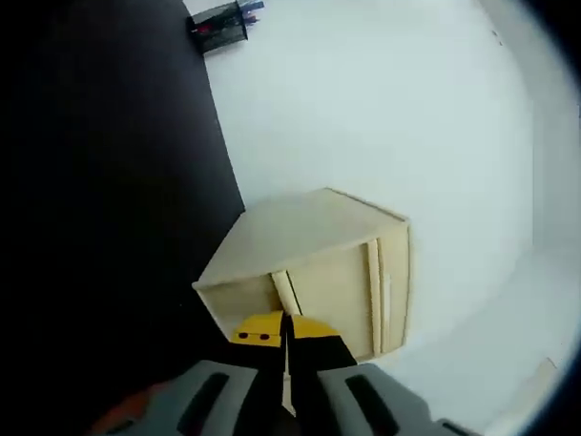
Q1. What's the camera depth reading for point <251, 233> (cm)?
A1. 19.4

Q2. How far does the camera sit from point <126, 155> (cm)?
A2. 7.5

Q3. From this vantage point, how far off is point <351, 327> (cm)?
A3. 13.2

